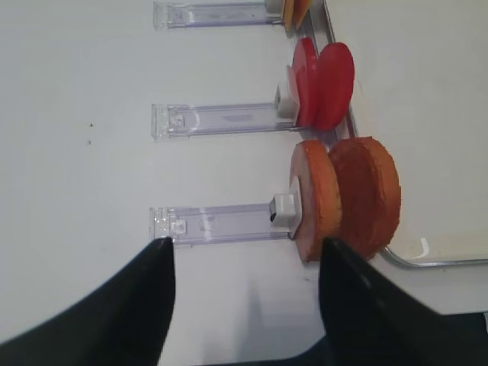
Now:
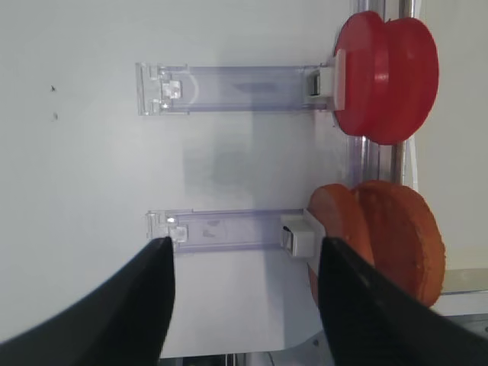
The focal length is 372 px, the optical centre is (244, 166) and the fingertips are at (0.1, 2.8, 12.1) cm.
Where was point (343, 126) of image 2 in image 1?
[299, 120]
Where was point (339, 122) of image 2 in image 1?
[298, 120]
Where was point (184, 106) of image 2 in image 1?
[185, 131]
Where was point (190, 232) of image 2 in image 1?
[188, 227]
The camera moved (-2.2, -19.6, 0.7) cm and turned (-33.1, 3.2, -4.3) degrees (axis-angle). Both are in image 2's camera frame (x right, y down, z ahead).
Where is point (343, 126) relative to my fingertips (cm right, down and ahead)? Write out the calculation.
In image 1: (299, 120)
Lens distortion: small
With the camera's turn undone = (299, 120) rotated by (33.1, -3.2, 4.3) degrees = (304, -140)
Shift in y = -140 − 126 = -266 px
Pixels from centre = -140 − 166 = -306 px
Depth = (focal length × move down − pixels from centre × move ahead) ÷ shift = (372 × (-19.6) − (-306) × 0.7) ÷ (-266) = (-7291.2 − (-214.2)) ÷ (-266) = -7077 ÷ (-266) = 26.6 cm
Right of the camera = (x − centre x) × depth ÷ focal length = (343 − 244) × 26.6 ÷ 372 = 7.1 cm
Down from the camera = (y − centre y) × depth ÷ focal length = (126 − 166) × 26.6 ÷ 372 = -2.9 cm
Offset = (right, down, depth) − fingertips = (7.1, -2.9, 26.6) − (0.1, 2.8, 12.1) = (7.0, -5.7, 14.5) cm
Would the fingertips close on that exact spot? no
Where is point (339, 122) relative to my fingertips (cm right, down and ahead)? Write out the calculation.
In image 1: (298, 120)
Lens distortion: small
With the camera's turn undone = (298, 120) rotated by (33.1, -3.2, 4.3) degrees = (303, -141)
Shift in y = -141 − 122 = -263 px
Pixels from centre = -141 − 166 = -307 px
Depth = (focal length × move down − pixels from centre × move ahead) ÷ shift = (372 × (-19.6) − (-307) × 0.7) ÷ (-263) = (-7291.2 − (-214.9)) ÷ (-263) = -7076.3 ÷ (-263) = 26.9 cm
Right of the camera = (x − centre x) × depth ÷ focal length = (339 − 244) × 26.9 ÷ 372 = 6.9 cm
Down from the camera = (y − centre y) × depth ÷ focal length = (122 − 166) × 26.9 ÷ 372 = -3.2 cm
Offset = (right, down, depth) − fingertips = (6.9, -3.2, 26.9) − (0.1, 2.8, 12.1) = (6.8, -6.0, 14.8) cm
Would the fingertips close on that exact spot? no
